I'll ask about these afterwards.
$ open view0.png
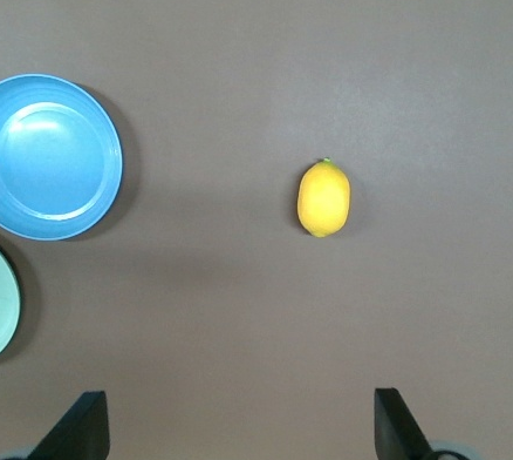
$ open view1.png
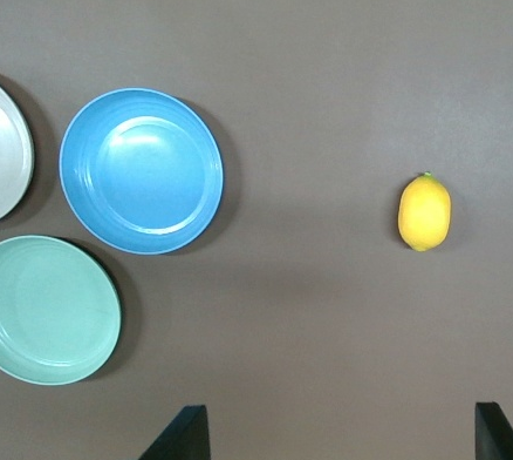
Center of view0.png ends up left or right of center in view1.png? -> right
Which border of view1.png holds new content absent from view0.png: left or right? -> left
